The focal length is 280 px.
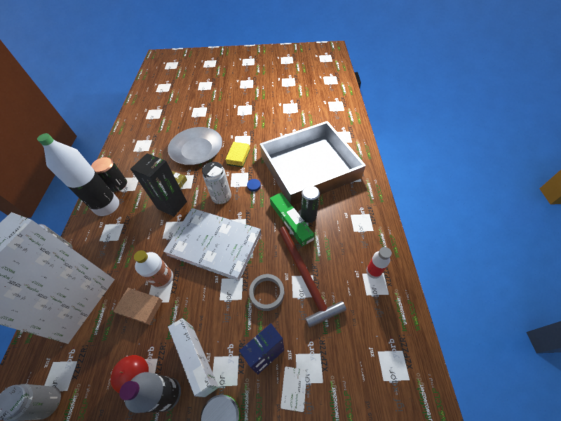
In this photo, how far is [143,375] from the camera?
0.576 m

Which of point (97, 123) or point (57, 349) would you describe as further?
point (97, 123)

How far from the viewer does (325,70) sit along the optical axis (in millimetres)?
1454

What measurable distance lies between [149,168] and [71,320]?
0.447 m

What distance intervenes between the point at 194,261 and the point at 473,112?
2.536 m

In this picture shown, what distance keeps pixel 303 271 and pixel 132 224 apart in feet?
1.963

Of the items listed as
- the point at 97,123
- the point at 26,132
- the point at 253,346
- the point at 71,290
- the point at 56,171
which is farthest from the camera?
the point at 97,123

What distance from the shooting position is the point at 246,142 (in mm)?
1171

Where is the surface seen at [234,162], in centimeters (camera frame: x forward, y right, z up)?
(107.6, -17.4, 18.1)

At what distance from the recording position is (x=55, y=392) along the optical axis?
67.0 cm

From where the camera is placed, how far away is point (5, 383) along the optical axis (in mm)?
705

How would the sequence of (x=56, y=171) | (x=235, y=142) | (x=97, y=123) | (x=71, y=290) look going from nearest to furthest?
(x=71, y=290) → (x=56, y=171) → (x=235, y=142) → (x=97, y=123)

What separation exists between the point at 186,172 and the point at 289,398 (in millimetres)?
812

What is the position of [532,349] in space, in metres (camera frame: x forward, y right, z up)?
(1.340, 1.186, -0.652)

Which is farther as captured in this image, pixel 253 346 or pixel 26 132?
pixel 26 132

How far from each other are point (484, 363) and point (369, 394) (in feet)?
3.329

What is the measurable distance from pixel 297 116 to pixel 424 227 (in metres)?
1.064

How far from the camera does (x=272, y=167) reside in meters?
1.017

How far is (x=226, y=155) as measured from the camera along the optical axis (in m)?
1.131

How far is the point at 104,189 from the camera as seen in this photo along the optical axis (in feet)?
3.046

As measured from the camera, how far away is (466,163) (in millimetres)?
2014

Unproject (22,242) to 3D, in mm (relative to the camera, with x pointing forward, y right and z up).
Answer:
(574, -519, -64)

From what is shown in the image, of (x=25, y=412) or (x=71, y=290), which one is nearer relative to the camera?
(x=25, y=412)
